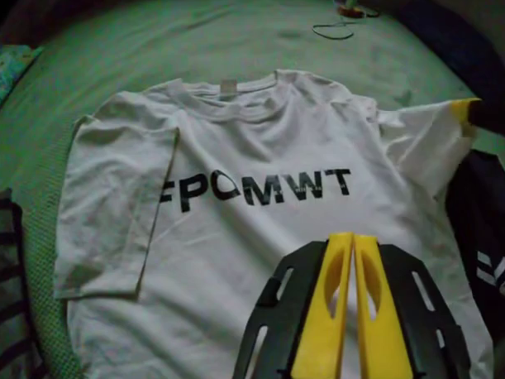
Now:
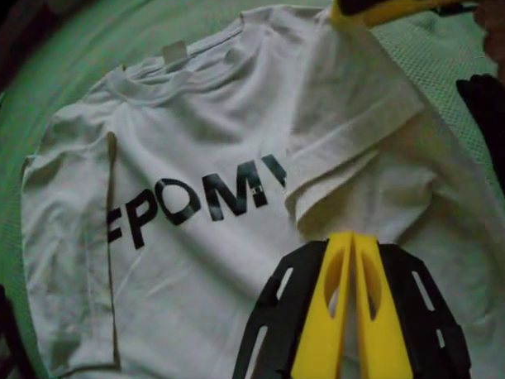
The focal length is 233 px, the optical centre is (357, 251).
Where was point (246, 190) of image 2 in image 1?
[271, 191]
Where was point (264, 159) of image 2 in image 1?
[284, 175]
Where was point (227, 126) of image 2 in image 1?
[262, 149]
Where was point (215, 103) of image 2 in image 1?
[256, 133]
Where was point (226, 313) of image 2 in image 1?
[244, 267]
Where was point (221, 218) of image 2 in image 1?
[252, 204]
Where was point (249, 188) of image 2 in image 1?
[273, 190]
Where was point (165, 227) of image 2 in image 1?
[210, 202]
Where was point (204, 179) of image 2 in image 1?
[243, 178]
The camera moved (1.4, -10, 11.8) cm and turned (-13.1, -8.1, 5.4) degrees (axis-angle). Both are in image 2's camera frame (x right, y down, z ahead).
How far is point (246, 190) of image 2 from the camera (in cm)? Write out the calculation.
Same point in image 1: (271, 191)
Lens distortion: too large to triangulate
Estimated depth ≈ 22.1 cm
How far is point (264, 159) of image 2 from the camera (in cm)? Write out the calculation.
Same point in image 1: (284, 175)
Lens distortion: too large to triangulate
Estimated depth ≈ 22.9 cm
